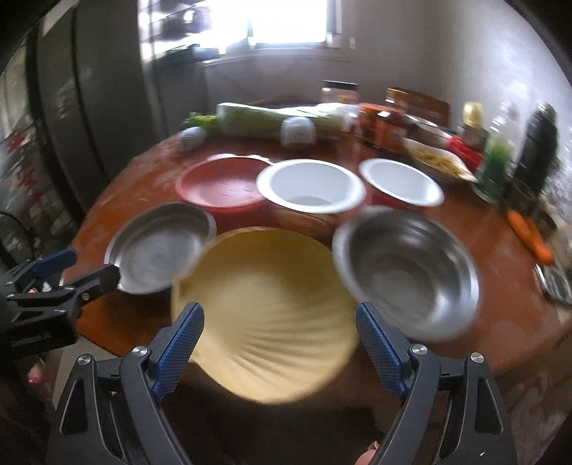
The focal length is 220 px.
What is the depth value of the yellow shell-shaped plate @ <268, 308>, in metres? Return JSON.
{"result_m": 0.18}
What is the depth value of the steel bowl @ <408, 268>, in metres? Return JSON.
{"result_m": 0.21}
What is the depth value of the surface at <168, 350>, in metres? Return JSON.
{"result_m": 0.07}
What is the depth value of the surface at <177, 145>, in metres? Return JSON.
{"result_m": 0.49}
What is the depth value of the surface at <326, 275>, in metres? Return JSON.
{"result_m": 0.19}
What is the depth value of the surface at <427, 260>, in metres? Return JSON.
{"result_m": 0.20}
